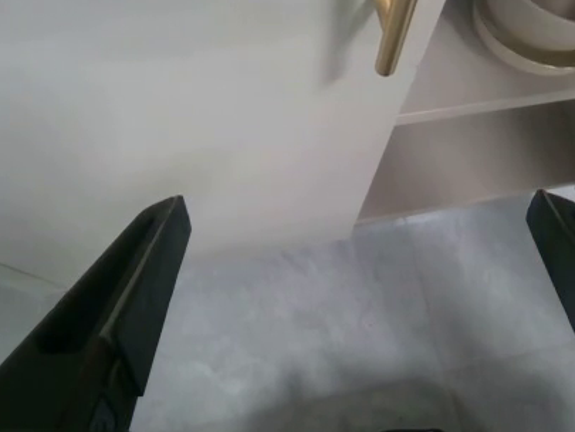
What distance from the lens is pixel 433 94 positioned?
0.388 meters

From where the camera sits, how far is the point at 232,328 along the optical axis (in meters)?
0.757

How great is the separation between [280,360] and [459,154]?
1.398 feet

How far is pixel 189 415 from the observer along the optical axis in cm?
71.8

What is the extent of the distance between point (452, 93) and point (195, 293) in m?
0.537

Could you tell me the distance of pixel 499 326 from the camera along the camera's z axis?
2.506 feet

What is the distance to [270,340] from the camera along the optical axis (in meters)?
0.753

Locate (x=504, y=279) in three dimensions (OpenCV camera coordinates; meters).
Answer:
(0.388, 0.112, 0.793)

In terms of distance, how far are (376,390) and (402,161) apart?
36.5 centimetres

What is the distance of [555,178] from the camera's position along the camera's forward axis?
0.693 m

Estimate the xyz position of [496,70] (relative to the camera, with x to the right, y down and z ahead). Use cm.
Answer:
(18.0, -12.6, 38.9)

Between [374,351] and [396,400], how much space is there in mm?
83

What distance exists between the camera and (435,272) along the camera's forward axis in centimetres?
79.5

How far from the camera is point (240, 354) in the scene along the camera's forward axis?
745 mm

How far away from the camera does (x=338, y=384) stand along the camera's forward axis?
73.0 centimetres

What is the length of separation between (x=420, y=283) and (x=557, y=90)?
18.24 inches

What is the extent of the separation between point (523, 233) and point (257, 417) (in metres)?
0.566

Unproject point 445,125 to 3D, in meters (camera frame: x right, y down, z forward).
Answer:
(0.240, -0.137, 0.691)
